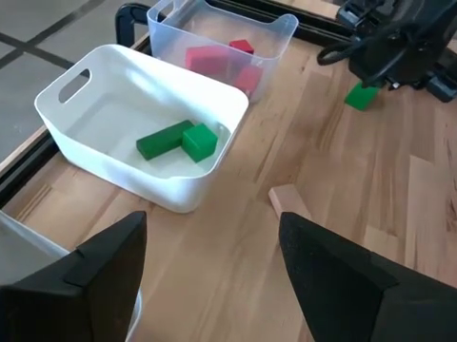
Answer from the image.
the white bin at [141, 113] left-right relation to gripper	Left
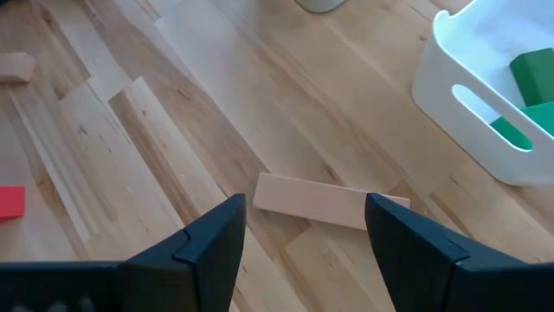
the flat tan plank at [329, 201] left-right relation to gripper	Right
